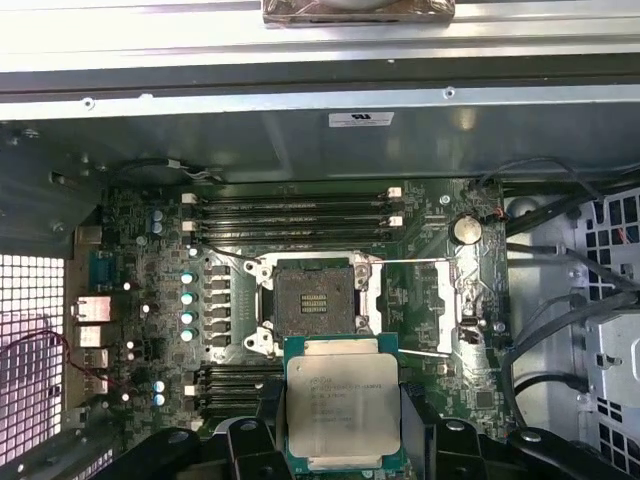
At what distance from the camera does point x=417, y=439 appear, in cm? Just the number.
12.1

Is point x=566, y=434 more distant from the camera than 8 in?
yes

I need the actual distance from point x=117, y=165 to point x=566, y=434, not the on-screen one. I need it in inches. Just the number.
14.6

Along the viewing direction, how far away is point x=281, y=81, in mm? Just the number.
150

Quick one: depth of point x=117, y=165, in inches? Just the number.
9.7

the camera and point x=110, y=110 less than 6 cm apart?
no

